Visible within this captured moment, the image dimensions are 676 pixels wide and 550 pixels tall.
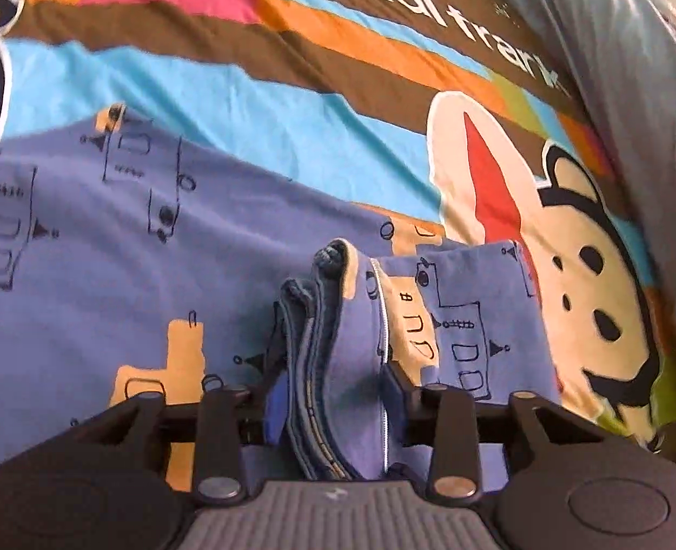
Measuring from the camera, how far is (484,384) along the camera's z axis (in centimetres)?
20.3

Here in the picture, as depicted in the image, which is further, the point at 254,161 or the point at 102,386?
the point at 254,161

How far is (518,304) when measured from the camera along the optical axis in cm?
21.8

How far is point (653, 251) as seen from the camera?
396 mm

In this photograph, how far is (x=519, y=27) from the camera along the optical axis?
0.51 metres

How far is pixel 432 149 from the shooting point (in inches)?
11.18

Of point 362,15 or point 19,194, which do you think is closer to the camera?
point 19,194

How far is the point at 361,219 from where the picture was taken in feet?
0.70

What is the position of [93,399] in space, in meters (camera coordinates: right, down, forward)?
(-0.092, 0.047, 0.126)

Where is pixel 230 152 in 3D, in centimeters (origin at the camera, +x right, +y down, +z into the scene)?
(-5.7, -6.4, 20.0)

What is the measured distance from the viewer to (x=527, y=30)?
0.52 metres

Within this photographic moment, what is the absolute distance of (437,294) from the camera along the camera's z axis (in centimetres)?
21.4

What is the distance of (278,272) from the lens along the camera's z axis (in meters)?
0.18

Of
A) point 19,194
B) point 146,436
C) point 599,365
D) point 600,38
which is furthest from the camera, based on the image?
point 600,38

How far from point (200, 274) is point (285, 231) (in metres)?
0.05

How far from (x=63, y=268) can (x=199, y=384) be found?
75mm

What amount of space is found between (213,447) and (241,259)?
11.1cm

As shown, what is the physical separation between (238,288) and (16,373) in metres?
0.10

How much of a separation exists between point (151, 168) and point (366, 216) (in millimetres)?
115

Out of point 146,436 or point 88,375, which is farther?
point 88,375

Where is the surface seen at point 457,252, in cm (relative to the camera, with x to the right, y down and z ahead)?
(6.8, -1.3, 22.2)

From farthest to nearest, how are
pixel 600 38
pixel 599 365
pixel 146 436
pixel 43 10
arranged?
pixel 600 38, pixel 599 365, pixel 43 10, pixel 146 436

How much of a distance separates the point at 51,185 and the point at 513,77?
1.575ft
